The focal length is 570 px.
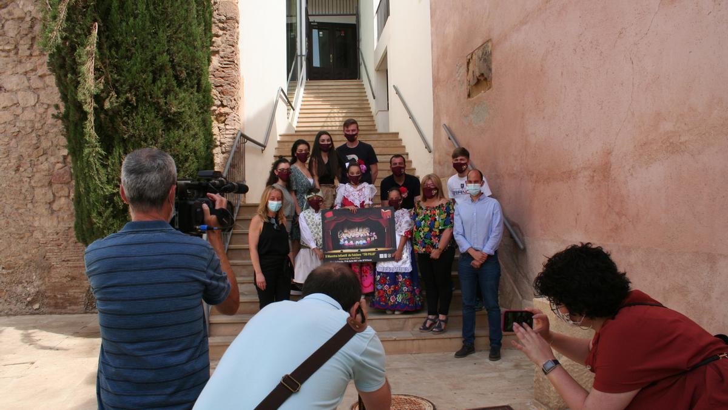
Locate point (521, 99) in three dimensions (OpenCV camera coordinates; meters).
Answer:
(1.64, -1.10, 5.89)

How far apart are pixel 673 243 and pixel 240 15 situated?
733 cm

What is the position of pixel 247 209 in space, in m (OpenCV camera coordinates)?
(-1.67, 0.06, 8.09)

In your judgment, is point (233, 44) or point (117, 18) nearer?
point (117, 18)

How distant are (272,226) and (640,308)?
3.99m

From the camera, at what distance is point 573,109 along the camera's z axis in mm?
4863

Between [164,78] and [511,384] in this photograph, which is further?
[164,78]

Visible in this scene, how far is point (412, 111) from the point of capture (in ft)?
34.6

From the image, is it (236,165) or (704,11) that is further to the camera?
(236,165)

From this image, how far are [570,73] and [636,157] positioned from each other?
1188 mm

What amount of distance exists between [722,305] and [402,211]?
3.32 m

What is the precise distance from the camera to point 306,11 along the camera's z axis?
19000 millimetres

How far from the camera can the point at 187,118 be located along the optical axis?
6484 mm

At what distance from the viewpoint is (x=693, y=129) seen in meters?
3.48

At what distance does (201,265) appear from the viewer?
1.96 m

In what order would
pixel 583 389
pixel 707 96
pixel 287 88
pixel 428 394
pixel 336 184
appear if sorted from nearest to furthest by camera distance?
pixel 583 389 → pixel 707 96 → pixel 428 394 → pixel 336 184 → pixel 287 88

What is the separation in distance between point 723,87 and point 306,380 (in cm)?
294

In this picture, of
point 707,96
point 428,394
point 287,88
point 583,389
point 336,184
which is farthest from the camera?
point 287,88

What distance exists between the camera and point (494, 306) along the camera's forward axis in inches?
211

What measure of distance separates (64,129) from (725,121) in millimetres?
6703

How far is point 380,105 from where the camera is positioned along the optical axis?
14.7 meters

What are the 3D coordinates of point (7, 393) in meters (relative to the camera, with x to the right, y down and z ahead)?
(-2.97, 1.57, 4.71)

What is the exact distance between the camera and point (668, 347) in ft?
6.09
